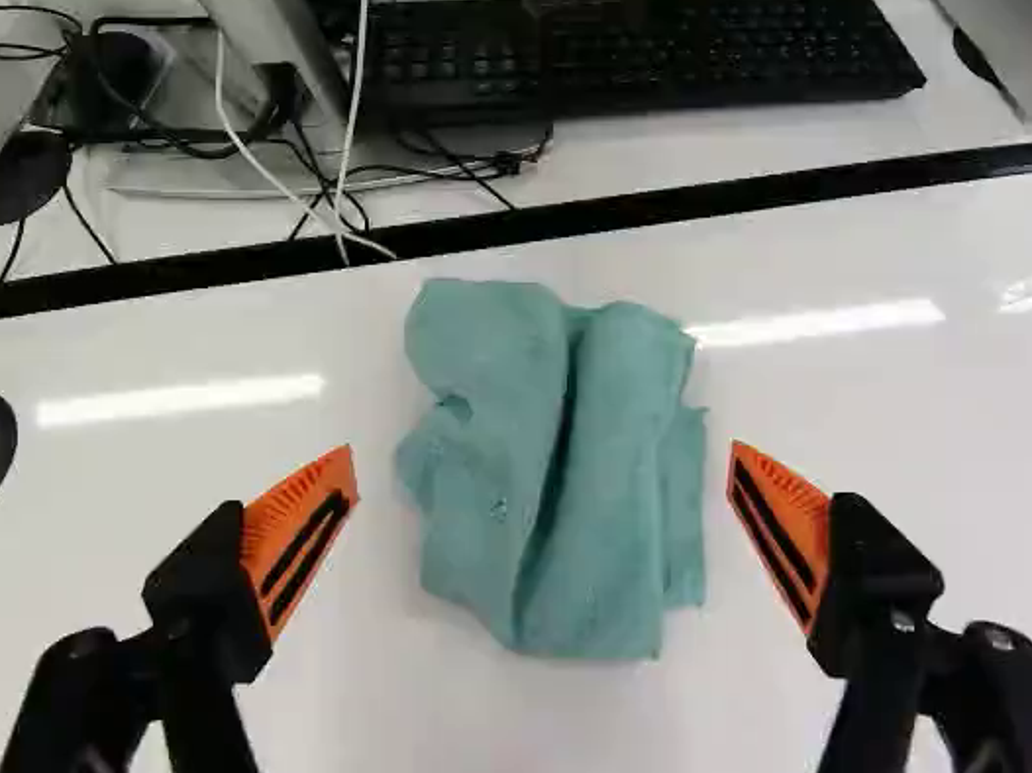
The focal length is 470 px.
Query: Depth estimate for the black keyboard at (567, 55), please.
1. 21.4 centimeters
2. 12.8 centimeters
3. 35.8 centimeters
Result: 3
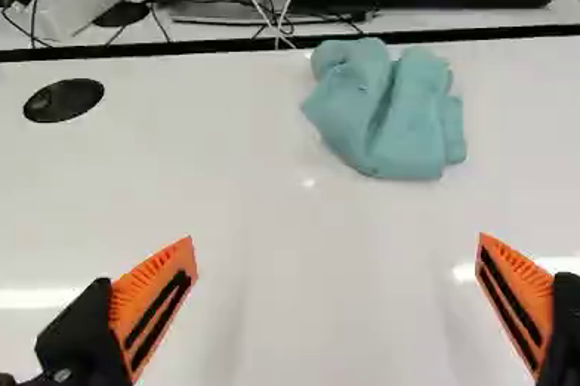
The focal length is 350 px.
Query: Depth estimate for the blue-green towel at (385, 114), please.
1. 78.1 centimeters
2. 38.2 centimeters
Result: 2
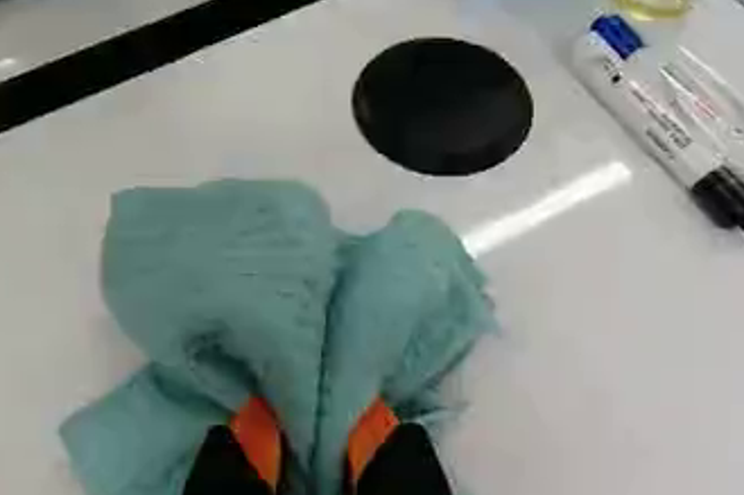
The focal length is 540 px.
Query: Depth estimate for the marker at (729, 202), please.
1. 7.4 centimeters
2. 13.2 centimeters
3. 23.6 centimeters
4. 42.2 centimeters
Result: 3
